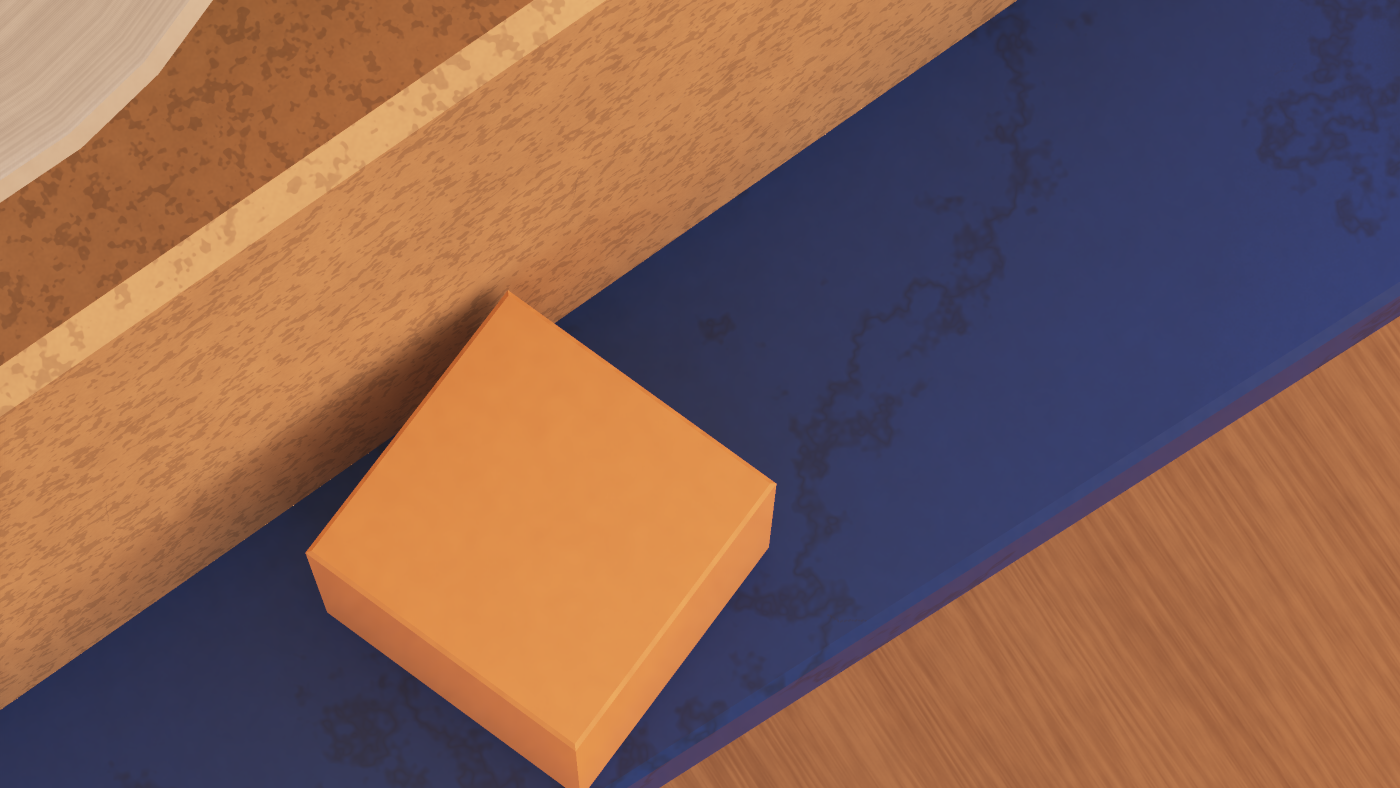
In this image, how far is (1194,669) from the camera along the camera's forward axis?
151.4cm

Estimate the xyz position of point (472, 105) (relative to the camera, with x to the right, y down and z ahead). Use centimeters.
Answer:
(-3.4, -4.4, 72.3)

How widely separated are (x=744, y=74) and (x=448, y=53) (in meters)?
0.096

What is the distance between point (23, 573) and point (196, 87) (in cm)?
13.2

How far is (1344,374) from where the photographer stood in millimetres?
1537

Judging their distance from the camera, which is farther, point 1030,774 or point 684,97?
point 1030,774

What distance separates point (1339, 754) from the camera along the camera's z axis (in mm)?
1509

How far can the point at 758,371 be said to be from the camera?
2.896ft

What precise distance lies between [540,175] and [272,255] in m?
0.074

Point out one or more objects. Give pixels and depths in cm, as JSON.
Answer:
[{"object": "cube", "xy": [543, 543], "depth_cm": 81.6}]

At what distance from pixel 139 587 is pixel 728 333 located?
11.9cm

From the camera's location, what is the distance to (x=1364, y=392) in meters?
1.535

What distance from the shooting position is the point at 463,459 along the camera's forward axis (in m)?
0.819

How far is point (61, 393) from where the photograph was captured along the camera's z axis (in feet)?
2.347

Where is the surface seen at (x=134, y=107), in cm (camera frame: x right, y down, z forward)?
(-10.5, -5.3, 89.0)

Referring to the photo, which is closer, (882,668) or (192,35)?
(192,35)

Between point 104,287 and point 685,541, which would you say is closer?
point 685,541

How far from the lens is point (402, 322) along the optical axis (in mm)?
811
